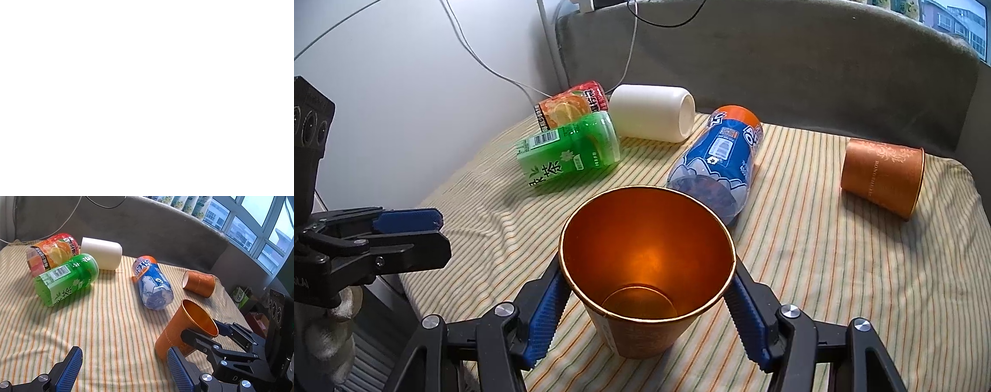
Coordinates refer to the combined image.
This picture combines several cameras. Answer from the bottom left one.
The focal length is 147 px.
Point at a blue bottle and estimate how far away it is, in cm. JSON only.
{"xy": [153, 286], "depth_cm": 26.3}
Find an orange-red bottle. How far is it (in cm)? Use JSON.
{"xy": [49, 254], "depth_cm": 23.1}
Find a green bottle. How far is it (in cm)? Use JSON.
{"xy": [66, 279], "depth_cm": 22.0}
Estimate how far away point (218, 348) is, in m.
0.130
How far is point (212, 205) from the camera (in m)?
0.959
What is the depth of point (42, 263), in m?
0.224
